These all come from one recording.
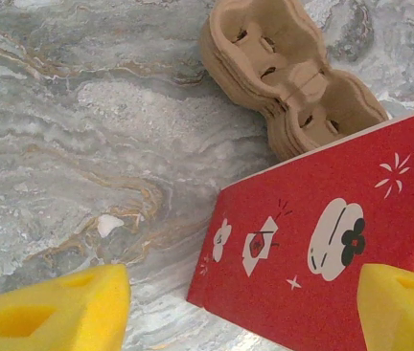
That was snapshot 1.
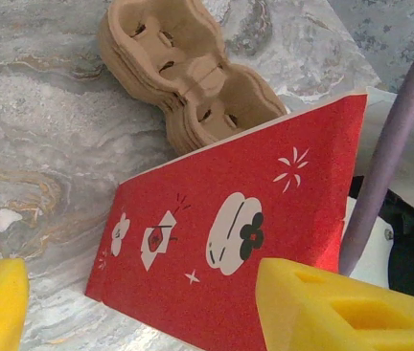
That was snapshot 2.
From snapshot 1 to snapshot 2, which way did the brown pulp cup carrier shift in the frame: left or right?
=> Left.
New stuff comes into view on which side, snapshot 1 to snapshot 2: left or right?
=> Right.
